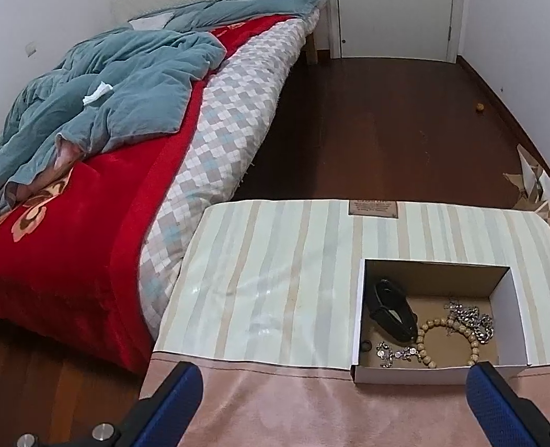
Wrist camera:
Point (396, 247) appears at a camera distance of 40.9 cm.
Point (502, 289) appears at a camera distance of 29.2 cm.
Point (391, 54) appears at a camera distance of 198.8 cm.
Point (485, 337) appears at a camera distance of 29.3 cm.
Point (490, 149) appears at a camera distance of 118.0 cm.
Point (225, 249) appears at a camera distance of 46.3 cm.
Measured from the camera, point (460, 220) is 41.6 cm away.
